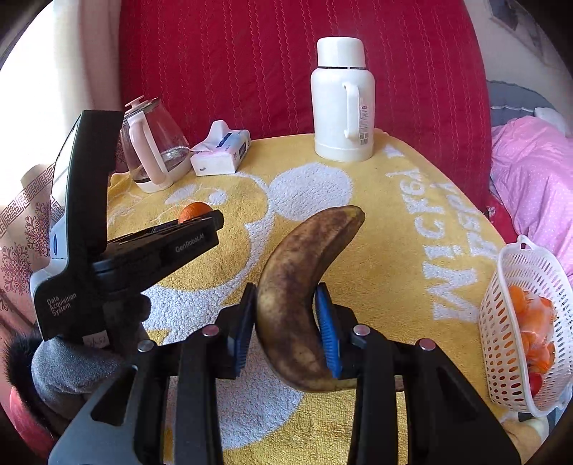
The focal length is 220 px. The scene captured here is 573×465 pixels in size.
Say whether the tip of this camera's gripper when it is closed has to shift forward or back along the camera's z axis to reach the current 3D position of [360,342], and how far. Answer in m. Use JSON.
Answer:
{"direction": "back", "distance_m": 0.058}

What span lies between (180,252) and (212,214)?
86 millimetres

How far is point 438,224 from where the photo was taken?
24.3 cm

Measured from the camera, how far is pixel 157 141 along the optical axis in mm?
366

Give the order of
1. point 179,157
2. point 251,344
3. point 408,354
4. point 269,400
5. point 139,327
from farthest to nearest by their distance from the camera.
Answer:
point 179,157, point 251,344, point 269,400, point 139,327, point 408,354

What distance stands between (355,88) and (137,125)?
1.191ft

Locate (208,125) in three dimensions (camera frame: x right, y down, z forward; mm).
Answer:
(-287, -422, 739)

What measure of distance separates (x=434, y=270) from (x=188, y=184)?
1.425 ft

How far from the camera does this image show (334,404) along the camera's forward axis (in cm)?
12.8

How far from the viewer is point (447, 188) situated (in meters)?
0.31

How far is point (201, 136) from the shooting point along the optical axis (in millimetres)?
766

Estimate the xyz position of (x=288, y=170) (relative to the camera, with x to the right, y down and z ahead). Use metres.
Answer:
(0.008, -0.114, 0.382)

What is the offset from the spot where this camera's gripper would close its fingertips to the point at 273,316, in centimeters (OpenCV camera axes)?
(-0.6, 0.2, -3.1)

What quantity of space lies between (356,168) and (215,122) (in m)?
0.32

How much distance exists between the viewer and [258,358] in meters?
0.17

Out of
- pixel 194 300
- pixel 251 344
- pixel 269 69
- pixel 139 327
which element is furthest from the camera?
pixel 269 69

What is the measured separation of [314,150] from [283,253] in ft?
1.23

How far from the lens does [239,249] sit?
26.1cm

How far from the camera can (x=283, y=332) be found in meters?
0.09

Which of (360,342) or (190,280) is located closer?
(360,342)

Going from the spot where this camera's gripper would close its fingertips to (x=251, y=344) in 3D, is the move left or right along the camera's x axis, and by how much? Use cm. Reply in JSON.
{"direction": "left", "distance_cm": 2.9}

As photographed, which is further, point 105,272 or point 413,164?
point 413,164

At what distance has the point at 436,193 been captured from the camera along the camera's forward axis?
288 millimetres

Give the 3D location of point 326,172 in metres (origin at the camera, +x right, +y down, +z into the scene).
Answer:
(0.073, -0.105, 0.358)

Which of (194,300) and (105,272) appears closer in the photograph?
(105,272)

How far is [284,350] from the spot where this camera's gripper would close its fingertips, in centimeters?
4.2

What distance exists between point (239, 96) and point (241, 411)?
863 millimetres
